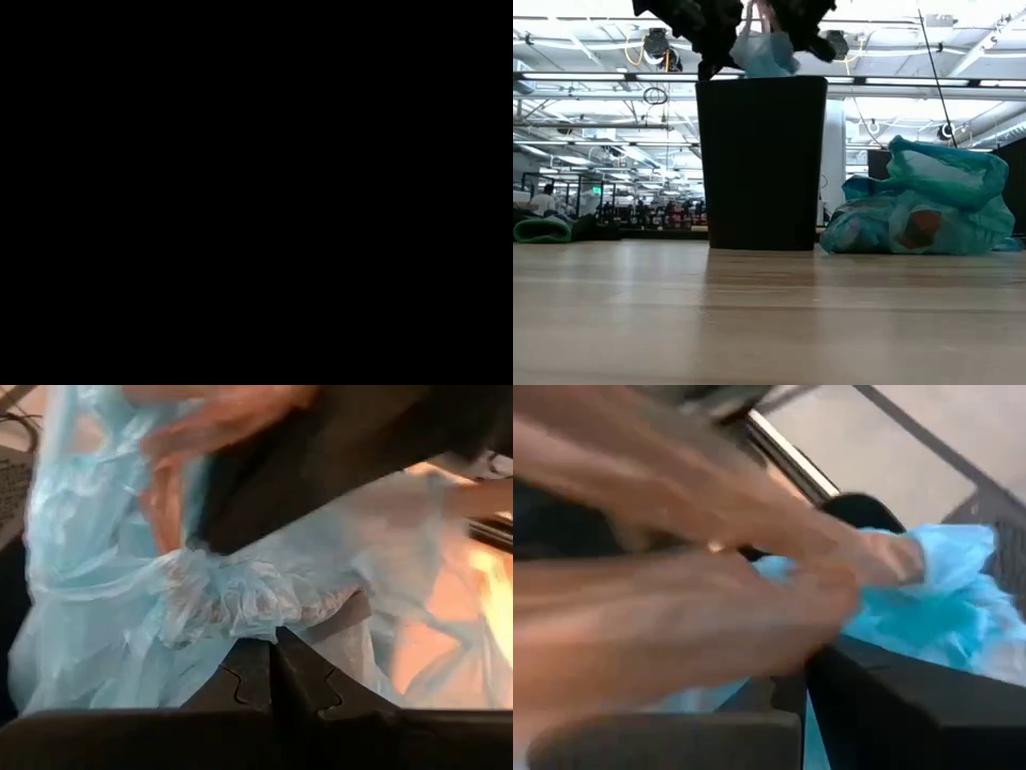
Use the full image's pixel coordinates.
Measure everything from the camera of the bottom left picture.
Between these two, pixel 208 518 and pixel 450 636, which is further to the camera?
pixel 450 636

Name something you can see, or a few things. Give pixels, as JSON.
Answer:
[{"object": "sky-blue bag", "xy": [218, 603]}]

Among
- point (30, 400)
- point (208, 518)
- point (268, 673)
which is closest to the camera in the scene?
point (268, 673)

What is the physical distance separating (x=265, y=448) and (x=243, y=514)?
0.058 ft

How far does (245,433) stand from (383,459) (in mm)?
35

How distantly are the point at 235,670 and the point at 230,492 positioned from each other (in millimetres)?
48

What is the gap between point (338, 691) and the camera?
0.065 metres

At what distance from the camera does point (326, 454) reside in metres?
0.082

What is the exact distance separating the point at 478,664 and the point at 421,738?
0.564 meters

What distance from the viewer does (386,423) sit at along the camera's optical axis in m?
0.078

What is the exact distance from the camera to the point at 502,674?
0.507m

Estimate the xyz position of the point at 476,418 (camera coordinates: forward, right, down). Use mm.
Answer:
(86, 53, -38)

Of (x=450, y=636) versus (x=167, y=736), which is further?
(x=450, y=636)

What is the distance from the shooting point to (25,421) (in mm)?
1413

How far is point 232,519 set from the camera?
0.094 meters

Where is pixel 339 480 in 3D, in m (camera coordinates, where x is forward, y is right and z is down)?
(0.089, 0.021, -0.024)

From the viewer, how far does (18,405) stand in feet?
4.840

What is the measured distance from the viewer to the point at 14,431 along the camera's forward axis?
1.387 m
